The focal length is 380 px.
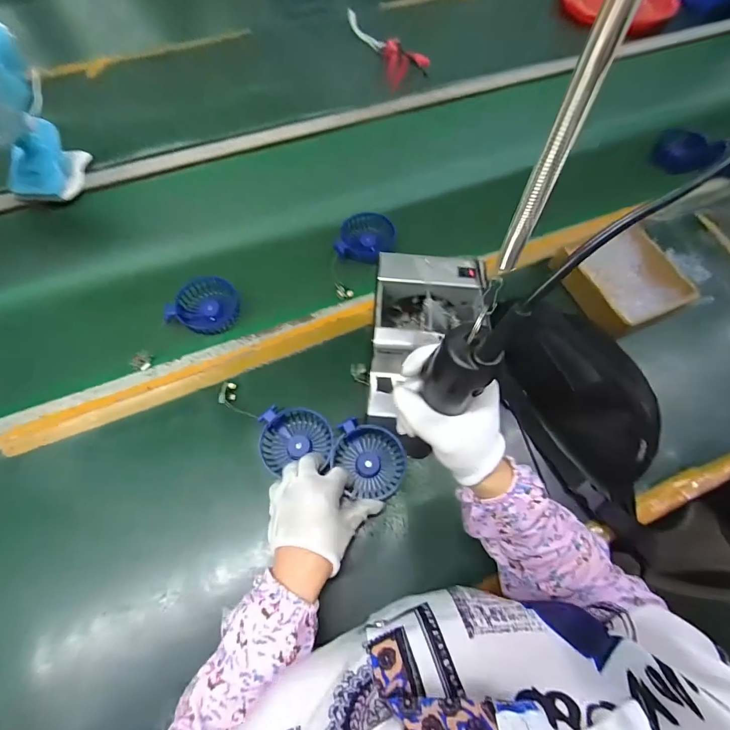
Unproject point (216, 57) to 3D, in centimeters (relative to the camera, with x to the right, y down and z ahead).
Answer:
(-35.9, -74.3, 92.3)

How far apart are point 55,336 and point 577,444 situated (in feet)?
2.565

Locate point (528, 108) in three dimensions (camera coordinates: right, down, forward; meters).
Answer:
(0.305, -0.479, 0.714)

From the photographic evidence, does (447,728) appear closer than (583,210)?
Yes

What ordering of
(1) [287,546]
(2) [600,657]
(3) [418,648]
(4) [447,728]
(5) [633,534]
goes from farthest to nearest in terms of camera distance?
(5) [633,534] > (1) [287,546] > (3) [418,648] > (2) [600,657] > (4) [447,728]

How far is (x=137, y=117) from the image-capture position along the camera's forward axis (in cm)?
92.6

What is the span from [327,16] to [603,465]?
276.2 centimetres

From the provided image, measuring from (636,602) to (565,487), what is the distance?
0.165 meters

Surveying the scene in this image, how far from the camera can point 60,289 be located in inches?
23.71

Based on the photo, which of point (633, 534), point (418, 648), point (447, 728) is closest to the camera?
point (447, 728)

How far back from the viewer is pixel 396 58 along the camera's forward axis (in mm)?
784

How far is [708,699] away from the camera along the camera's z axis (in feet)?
0.621

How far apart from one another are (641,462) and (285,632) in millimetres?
430

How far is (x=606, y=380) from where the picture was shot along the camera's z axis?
46.6cm

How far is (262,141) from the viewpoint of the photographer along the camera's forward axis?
737 mm

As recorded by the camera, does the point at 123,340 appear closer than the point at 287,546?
No

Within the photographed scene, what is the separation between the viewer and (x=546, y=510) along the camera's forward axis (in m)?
0.337

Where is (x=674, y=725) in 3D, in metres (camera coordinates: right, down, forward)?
(0.160, 0.186, 0.198)

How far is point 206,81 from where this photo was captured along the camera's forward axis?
0.944 metres

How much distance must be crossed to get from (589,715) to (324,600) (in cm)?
29.4

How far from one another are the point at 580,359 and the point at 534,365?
0.182 feet

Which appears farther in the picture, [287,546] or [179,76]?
[179,76]

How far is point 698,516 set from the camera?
2.603 feet
